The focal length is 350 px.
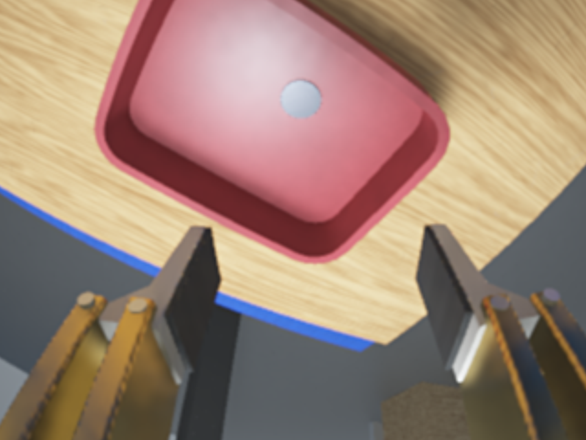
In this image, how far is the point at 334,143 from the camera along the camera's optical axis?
0.213 metres

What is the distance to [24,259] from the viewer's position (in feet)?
5.175

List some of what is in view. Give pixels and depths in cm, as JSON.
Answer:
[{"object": "tray", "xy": [237, 120], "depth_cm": 20.7}, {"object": "coin", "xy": [301, 99], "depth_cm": 19.4}]

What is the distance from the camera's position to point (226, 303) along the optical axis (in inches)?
13.21

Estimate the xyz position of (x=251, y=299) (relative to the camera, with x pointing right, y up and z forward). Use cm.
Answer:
(-3.9, -7.5, 32.7)

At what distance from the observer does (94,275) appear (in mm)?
1578

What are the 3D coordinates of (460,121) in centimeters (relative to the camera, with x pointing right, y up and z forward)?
(10.6, 6.1, 19.9)

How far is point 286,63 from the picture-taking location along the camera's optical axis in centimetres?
18.2

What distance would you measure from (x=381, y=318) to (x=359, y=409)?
2642 millimetres

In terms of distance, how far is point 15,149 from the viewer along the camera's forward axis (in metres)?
0.232

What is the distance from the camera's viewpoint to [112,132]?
0.616 feet

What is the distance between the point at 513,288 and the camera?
4.822 feet
